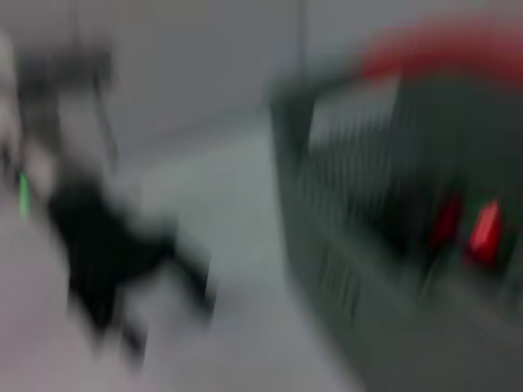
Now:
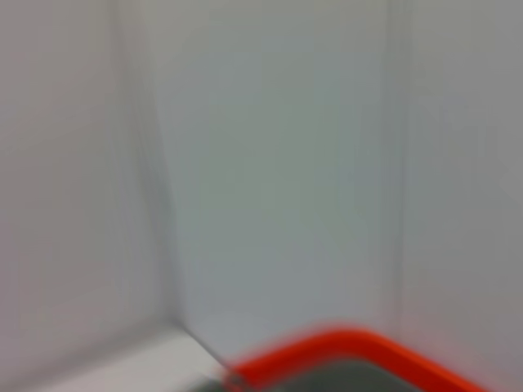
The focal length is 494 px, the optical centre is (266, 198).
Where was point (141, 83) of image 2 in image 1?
out of view
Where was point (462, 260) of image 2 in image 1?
out of view
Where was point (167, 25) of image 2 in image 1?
out of view
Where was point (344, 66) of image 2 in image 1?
out of view
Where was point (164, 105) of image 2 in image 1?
out of view
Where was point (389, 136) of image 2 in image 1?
out of view
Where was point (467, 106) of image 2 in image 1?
out of view
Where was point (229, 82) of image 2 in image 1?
out of view
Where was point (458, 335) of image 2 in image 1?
out of view
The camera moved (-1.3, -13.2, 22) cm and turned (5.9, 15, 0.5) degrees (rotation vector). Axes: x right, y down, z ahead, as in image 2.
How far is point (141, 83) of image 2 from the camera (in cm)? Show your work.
In image 1: out of view, so can't triangulate
Estimated depth ≈ 57.5 cm
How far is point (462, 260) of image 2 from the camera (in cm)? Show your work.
In image 1: out of view, so can't triangulate
Estimated depth ≈ 34.0 cm
